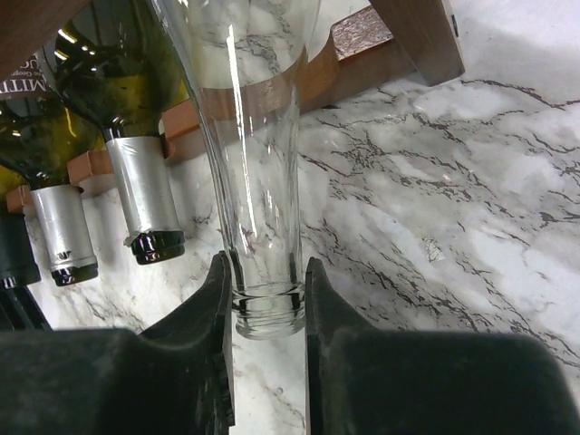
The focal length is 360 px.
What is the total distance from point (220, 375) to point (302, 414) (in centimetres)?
13.0

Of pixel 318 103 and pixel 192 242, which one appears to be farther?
pixel 192 242

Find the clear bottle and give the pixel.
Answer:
[258, 136]

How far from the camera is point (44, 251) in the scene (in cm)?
33.1

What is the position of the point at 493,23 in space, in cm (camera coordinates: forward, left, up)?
(13.7, -7.9, 7.7)

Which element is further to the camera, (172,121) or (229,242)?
(172,121)

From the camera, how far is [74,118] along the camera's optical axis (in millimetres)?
252

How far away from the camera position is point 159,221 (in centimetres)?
19.2

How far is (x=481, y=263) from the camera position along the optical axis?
14.3 cm

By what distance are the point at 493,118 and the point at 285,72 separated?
3.30 inches

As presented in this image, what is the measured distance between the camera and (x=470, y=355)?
0.032m

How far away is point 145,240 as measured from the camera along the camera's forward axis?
0.189 m

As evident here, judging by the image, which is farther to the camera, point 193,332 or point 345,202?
point 345,202

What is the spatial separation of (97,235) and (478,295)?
0.899 ft

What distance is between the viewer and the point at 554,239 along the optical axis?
13.0 centimetres

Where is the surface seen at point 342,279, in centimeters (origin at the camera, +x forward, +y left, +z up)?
(17.5, -2.4, -2.9)

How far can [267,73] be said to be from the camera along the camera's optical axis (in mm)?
131

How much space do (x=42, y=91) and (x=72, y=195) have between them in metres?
0.069
